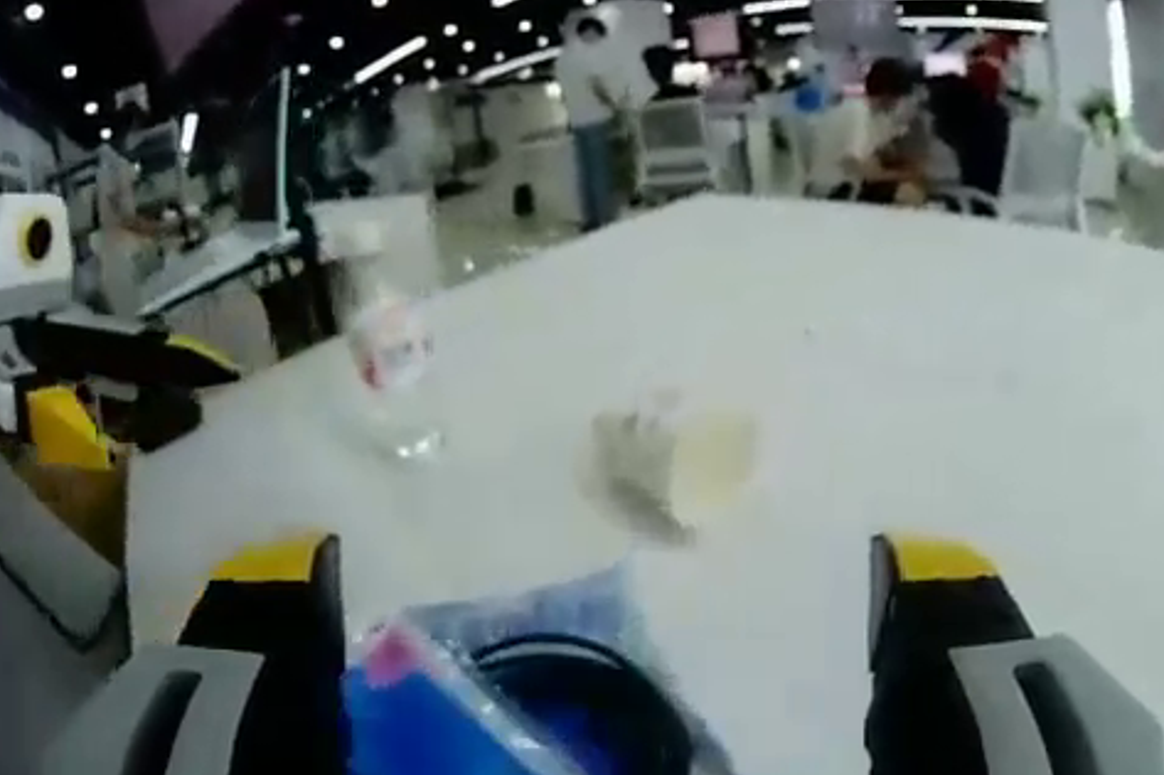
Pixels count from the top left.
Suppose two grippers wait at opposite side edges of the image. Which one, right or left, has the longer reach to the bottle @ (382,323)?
Right

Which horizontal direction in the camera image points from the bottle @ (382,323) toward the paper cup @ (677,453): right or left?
Right

